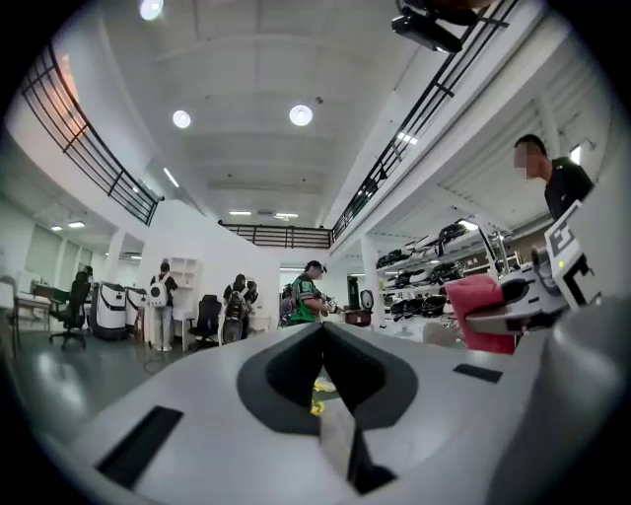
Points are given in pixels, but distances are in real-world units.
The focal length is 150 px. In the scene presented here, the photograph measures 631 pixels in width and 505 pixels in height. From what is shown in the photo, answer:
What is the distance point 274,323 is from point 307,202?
5.177 m

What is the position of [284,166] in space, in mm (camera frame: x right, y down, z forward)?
(-1260, -3089, 4901)

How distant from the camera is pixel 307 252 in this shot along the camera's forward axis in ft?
17.233

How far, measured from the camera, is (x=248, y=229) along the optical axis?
16.576 feet

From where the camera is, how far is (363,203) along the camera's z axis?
3599mm

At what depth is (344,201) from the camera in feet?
17.807

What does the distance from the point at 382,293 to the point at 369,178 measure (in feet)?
8.700

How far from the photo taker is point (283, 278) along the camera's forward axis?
5.277 metres

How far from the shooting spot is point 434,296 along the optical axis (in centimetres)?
173.6

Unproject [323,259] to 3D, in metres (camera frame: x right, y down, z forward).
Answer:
(0.170, 0.315, 5.407)

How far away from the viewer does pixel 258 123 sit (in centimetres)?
337.8

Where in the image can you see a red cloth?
(477, 293)

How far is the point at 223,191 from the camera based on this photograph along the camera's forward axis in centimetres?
556.0

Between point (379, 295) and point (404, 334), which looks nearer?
point (404, 334)

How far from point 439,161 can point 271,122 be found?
4394mm

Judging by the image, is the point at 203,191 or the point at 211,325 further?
the point at 203,191

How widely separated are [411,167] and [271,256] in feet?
10.855

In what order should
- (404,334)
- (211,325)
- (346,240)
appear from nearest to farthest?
(404,334) < (211,325) < (346,240)
